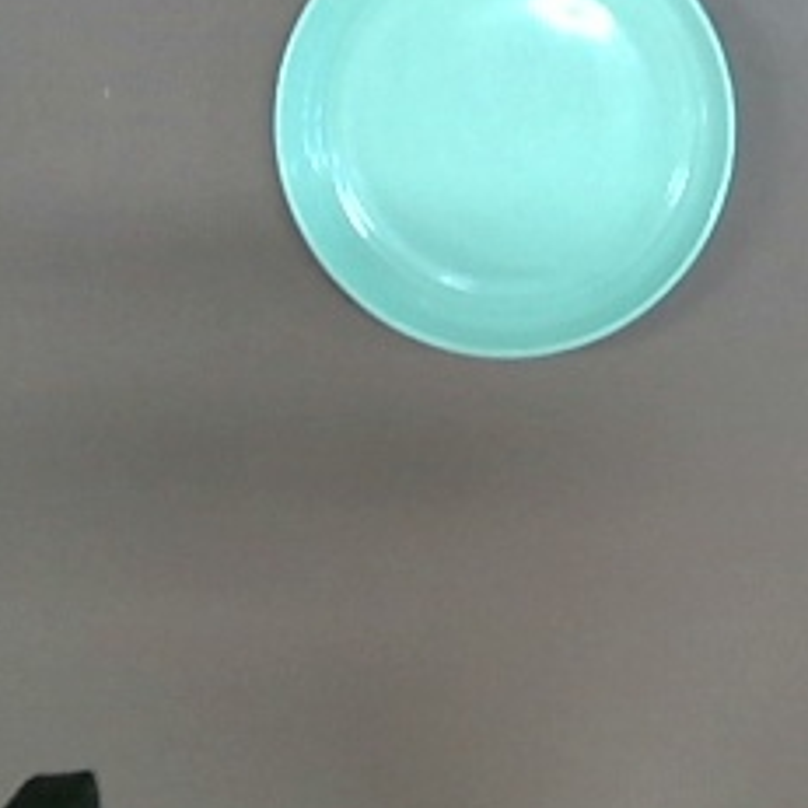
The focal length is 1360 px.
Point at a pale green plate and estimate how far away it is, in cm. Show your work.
Position in the image: (501, 99)
Edge pixels: (278, 125), (732, 125)
Span in the image = 732 - 278 = 454 px
Actual span: about 19.7 cm
Depth = focal length * actual span / span in the image = 1360 * 19.7 / 454 = 59.0 cm
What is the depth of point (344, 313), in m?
0.624
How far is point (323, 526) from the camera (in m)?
0.644
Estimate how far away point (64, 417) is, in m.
0.639
